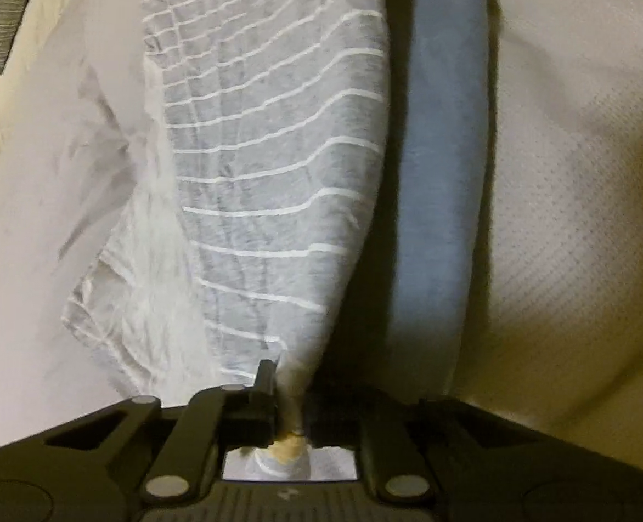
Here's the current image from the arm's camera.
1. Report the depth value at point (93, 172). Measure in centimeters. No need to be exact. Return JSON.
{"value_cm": 37}
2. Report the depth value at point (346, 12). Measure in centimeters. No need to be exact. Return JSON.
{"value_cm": 14}
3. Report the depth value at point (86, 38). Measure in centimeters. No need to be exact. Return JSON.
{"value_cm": 42}
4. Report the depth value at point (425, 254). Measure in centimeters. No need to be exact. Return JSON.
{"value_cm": 13}
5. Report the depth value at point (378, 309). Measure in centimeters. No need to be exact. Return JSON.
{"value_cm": 14}
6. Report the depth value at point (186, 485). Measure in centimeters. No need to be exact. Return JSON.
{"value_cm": 6}
